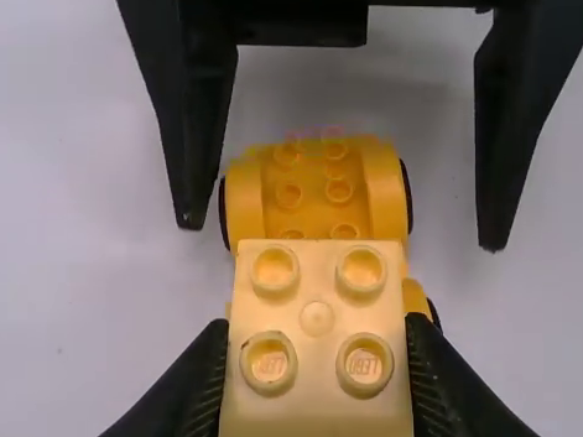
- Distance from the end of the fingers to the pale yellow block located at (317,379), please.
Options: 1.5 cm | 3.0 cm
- 1.5 cm
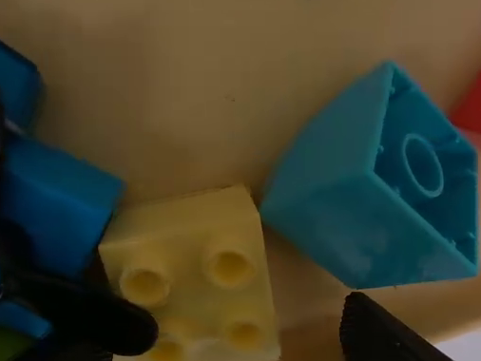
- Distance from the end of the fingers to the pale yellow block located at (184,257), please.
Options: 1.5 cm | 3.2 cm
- 3.2 cm
